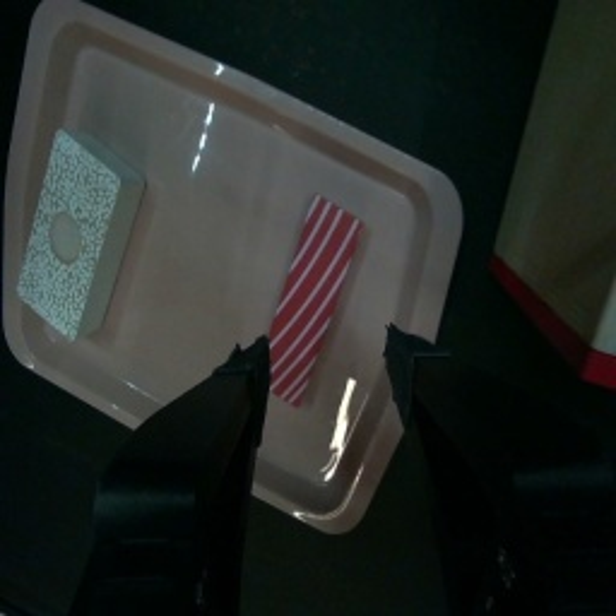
[request] which is deeper the spot at x=501, y=37 or the spot at x=8, y=217
Answer in a sentence.
[reply] Comparing how far the spot at x=501, y=37 and the spot at x=8, y=217 are from the camera, the farther is the spot at x=8, y=217.
[request] Compute the depth difference, the spot at x=403, y=504 minus the spot at x=446, y=386. Report lengths in meters. Answer in a sentence.
[reply] The range offset of the spot at x=403, y=504 beyond the spot at x=446, y=386 is 0.120 meters.
[request] Is the spot at x=186, y=306 more distant from the camera than 0.37 meters?
[reply] no
